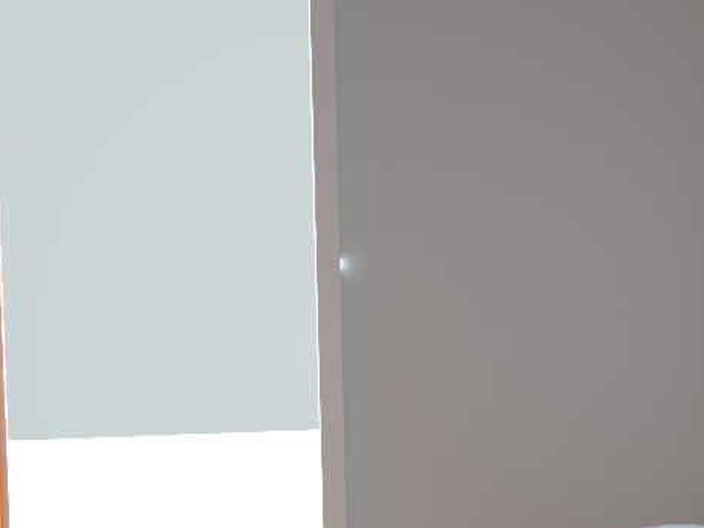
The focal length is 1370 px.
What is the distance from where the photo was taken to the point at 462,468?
380 centimetres

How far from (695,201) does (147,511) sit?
8.86 m

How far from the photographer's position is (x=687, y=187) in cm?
385

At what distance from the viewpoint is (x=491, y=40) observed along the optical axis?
12.4ft

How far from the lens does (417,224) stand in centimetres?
377

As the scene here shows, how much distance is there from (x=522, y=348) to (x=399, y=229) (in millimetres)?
478

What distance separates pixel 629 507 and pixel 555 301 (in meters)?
0.62

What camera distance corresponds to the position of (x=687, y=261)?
386 cm

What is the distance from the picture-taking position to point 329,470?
3.72 metres

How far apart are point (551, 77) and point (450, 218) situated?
1.56ft

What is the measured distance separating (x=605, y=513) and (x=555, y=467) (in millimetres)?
198

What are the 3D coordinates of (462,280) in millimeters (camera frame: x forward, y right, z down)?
(3789, 304, 46)

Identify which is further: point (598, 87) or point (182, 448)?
point (182, 448)

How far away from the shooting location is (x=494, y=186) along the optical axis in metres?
3.79

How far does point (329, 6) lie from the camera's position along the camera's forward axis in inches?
146

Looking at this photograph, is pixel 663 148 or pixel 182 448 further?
pixel 182 448

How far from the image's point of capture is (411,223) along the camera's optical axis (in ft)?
12.4

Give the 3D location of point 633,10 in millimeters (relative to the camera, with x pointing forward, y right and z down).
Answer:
(3828, 773, -696)

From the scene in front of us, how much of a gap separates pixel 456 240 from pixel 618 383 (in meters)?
0.61
